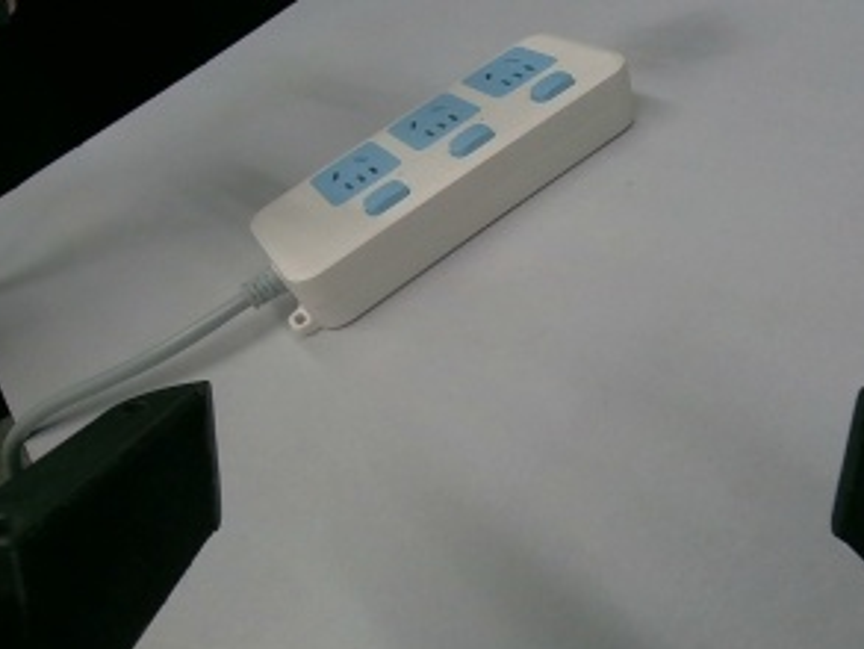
Q1. how long the power strip at 361,225 is? In millimeters, please.
A1. 161 mm, roughly.

